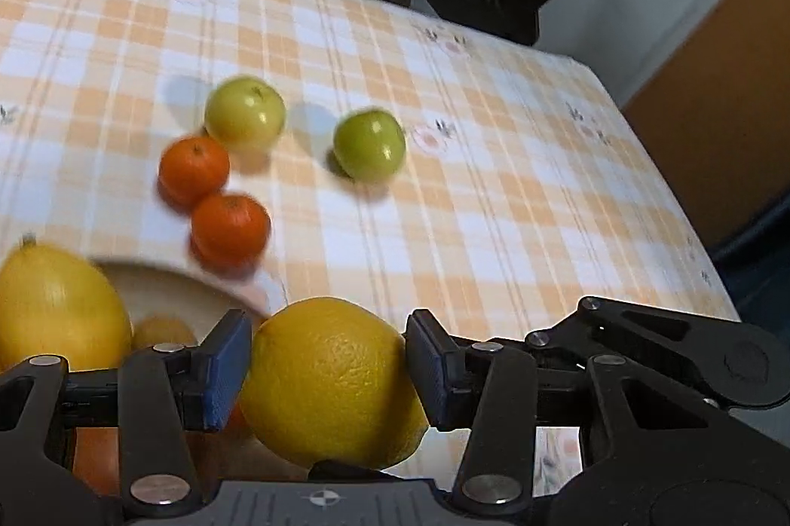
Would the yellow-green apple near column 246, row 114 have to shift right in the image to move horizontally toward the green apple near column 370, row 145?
yes
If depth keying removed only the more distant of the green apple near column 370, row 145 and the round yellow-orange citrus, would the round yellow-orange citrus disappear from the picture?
no
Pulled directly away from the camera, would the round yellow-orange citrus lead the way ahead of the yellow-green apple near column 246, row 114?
no
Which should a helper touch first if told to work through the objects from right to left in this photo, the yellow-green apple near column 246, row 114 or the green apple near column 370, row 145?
the green apple
